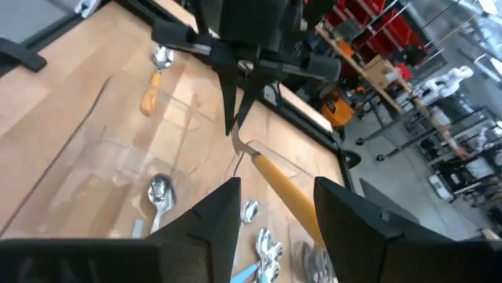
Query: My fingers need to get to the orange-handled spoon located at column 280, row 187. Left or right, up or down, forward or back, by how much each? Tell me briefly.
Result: The move is 7mm to the right, 31mm down and 50mm forward.
